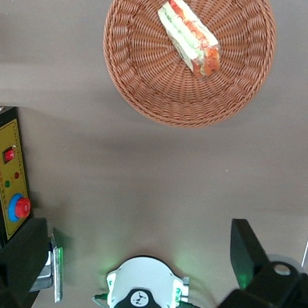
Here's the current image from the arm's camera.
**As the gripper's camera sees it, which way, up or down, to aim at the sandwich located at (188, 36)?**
up

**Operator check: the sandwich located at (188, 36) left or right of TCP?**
right

